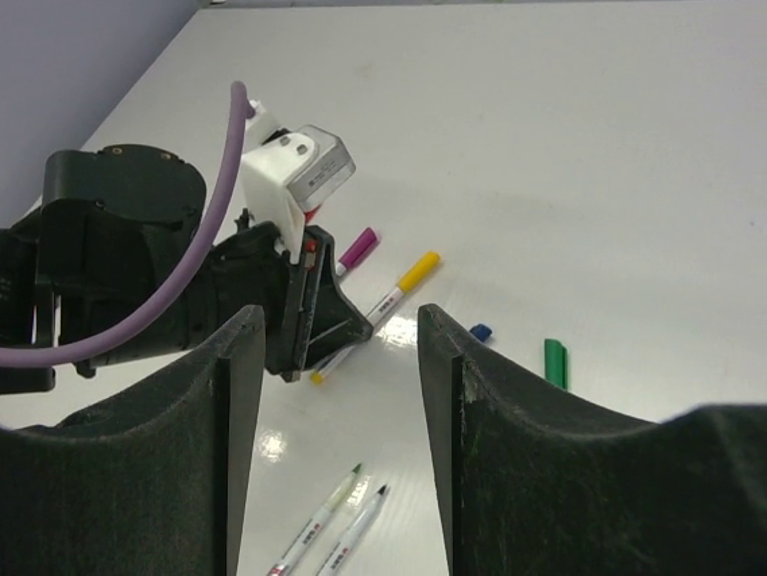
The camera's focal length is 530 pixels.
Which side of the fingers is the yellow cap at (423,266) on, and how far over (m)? Roughly 0.065 meters right for the yellow cap at (423,266).
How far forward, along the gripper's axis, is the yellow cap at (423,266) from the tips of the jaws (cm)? 18.2 centimeters ahead.
